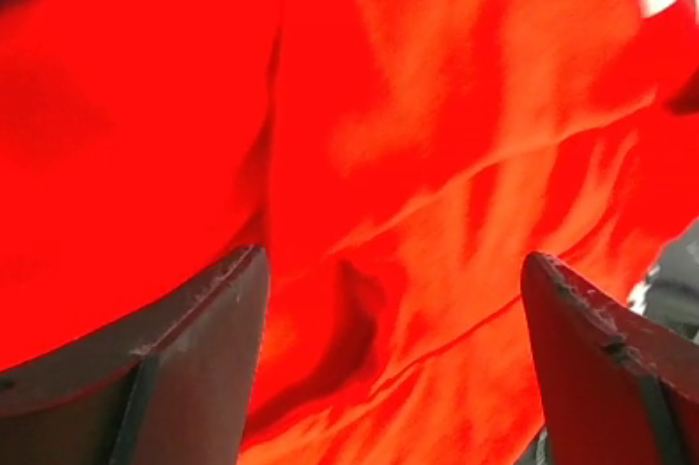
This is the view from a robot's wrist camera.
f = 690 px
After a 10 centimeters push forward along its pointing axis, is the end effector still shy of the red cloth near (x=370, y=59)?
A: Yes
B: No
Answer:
B
